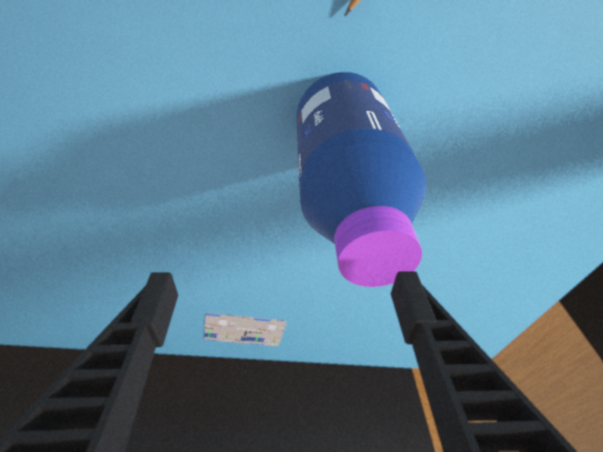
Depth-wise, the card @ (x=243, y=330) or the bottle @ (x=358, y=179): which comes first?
The bottle.

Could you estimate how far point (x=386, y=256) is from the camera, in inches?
Around 4.7 inches.

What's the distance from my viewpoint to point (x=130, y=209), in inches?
Around 10.0 inches.

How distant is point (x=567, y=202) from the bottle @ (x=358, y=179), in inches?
Around 9.1 inches.

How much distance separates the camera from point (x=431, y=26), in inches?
Around 7.1 inches.

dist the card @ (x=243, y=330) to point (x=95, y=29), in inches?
Around 11.7 inches.

